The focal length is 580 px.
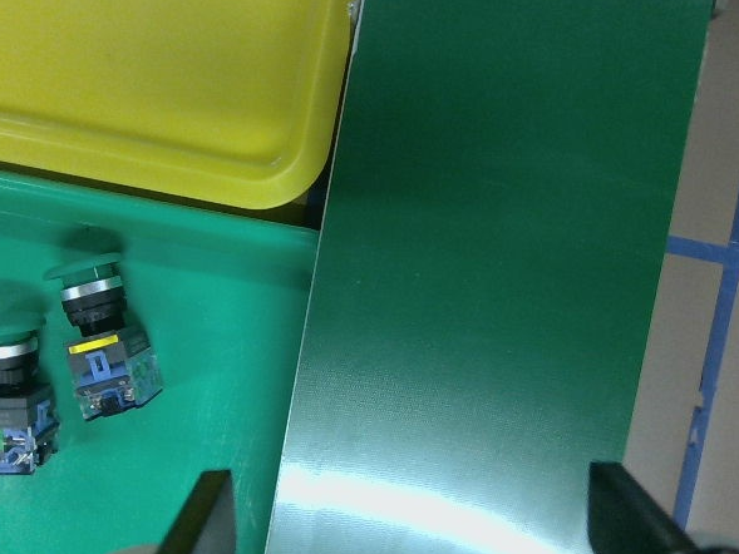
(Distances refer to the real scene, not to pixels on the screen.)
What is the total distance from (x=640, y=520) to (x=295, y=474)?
0.165 m

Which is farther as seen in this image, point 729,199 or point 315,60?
point 729,199

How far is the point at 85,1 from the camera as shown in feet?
0.990

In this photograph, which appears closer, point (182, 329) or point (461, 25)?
point (461, 25)

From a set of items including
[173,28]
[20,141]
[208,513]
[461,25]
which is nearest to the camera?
[208,513]

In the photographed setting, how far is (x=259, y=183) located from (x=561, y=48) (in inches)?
5.88

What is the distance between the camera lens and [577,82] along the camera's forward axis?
0.816ft

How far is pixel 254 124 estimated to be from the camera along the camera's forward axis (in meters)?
0.311

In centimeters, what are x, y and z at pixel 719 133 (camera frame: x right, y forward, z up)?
(19.6, 32.7, 8.1)

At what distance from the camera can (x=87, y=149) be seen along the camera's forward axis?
0.912 ft

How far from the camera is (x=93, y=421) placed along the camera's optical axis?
31.6 centimetres

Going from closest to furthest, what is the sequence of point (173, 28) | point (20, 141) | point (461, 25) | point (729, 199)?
1. point (461, 25)
2. point (20, 141)
3. point (173, 28)
4. point (729, 199)

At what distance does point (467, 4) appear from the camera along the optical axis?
0.245 m

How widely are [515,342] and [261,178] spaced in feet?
0.468

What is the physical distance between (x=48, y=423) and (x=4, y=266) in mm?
86

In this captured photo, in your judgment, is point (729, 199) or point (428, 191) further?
point (729, 199)

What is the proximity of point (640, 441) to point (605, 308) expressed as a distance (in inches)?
4.96

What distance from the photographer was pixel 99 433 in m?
0.316

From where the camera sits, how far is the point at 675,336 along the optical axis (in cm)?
33.3

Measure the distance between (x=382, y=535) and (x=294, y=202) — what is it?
165mm

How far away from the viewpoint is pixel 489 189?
250 millimetres

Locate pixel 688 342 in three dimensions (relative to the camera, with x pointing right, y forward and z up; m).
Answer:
(0.181, 0.334, -0.037)

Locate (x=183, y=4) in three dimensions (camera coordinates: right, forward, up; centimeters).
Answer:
(-9.8, 30.5, 14.4)
